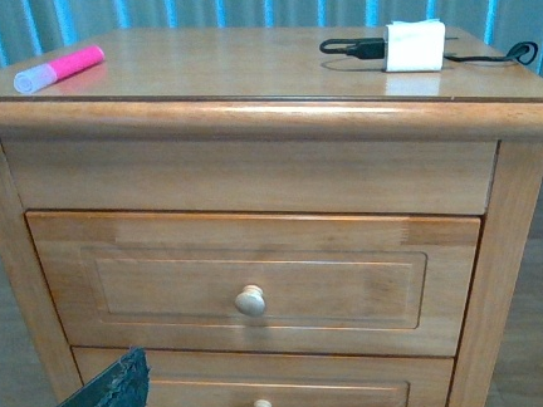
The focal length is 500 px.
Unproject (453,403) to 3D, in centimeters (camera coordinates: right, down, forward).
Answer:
(18.3, 20.2, 47.8)

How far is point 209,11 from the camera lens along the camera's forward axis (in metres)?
1.399

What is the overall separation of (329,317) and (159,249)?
0.525 ft

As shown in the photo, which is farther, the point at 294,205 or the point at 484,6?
the point at 484,6

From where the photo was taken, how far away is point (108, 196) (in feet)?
1.337

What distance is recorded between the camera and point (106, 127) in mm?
368

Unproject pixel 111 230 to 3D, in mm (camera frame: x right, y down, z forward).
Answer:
(-132, 23, 421)

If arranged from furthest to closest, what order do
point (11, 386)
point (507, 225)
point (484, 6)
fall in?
point (484, 6), point (11, 386), point (507, 225)

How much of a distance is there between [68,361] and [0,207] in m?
0.173

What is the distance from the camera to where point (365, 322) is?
43.8cm

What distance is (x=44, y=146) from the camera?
393 millimetres

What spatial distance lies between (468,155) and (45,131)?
0.306 metres

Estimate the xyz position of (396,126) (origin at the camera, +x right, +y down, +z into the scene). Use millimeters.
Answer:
(86, -53, 344)

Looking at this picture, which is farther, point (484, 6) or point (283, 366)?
point (484, 6)

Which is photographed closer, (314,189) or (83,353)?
(314,189)

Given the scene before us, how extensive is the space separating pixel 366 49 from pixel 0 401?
29.35 inches

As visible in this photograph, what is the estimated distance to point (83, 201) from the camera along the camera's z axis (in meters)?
0.413

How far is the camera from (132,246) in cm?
42.6

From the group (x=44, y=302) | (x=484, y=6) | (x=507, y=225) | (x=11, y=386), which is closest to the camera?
(x=507, y=225)

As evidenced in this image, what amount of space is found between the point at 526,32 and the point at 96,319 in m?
1.315

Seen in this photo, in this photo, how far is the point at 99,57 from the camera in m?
0.484

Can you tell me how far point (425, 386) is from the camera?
471 mm

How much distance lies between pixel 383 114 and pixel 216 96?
11.8 centimetres
